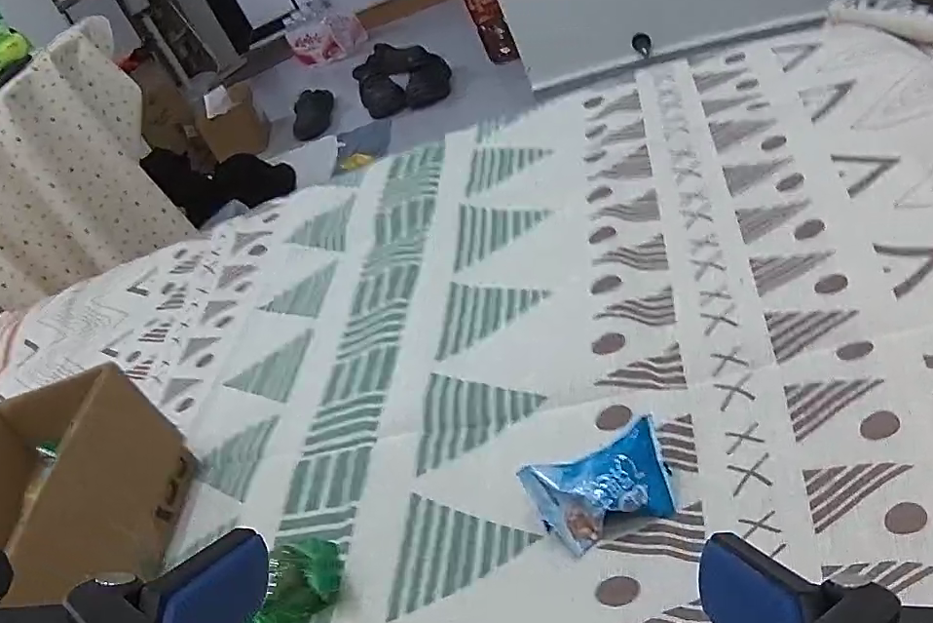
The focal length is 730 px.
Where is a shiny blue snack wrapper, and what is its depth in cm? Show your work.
Location: (603, 491)
Edges: (539, 516), (664, 463)
Size in the image = √((664 − 539)² + (516 − 463)²) = 136 px
Actual size ≈ 5.8 cm
Distance from the camera = focal length × actual size / size in the image = 730 × 5.8 / 136 = 31.1 cm
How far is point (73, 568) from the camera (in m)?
0.325
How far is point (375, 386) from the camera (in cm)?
43.1
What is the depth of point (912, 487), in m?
0.248
